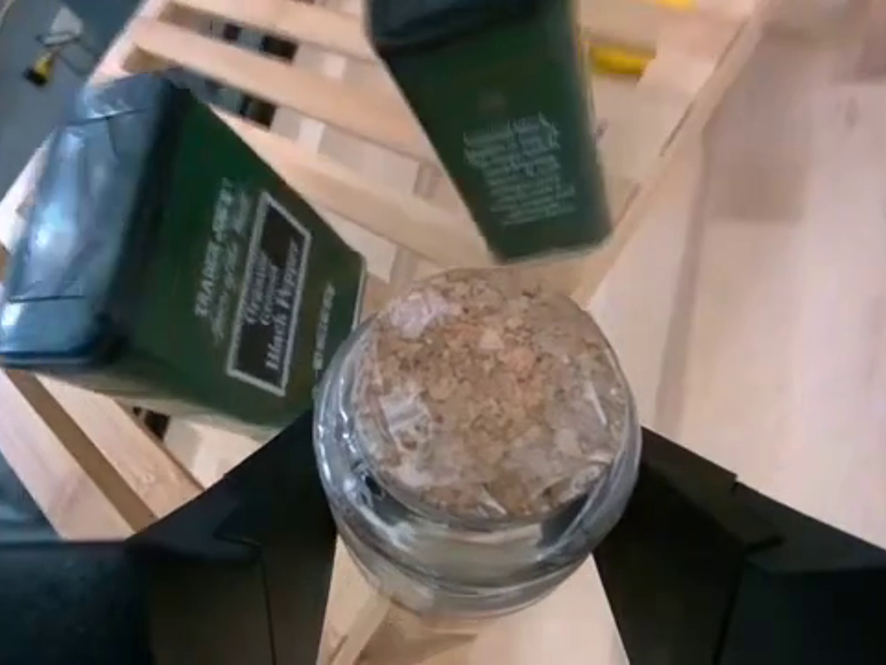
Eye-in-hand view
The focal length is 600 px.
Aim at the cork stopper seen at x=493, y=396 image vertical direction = Up
